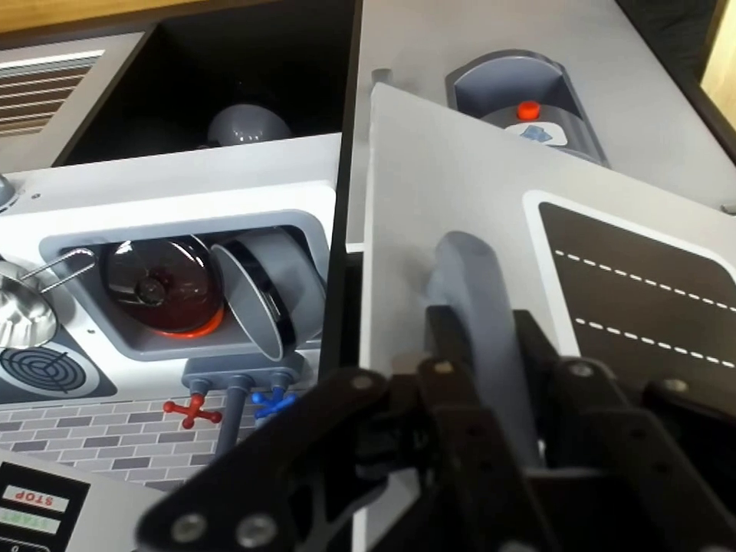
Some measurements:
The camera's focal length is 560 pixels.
how far is it the grey handle at [466, 257] to pixel [460, 318]
Tell me briefly.
=> The grey handle at [466, 257] and pixel [460, 318] are 2 cm apart.
Tell me how far it is between pixel [46, 126] and pixel [280, 38]. Tell me briefly.
=> The distance separating pixel [46, 126] and pixel [280, 38] is roughly 35 cm.
From the camera's viewpoint, is the grey handle at [466, 257] closer in than pixel [520, 93]? True or false?
=> True.
i need the depth for pixel [52, 136]
Tell me briefly.
=> From the lens, pixel [52, 136] is about 63 cm away.
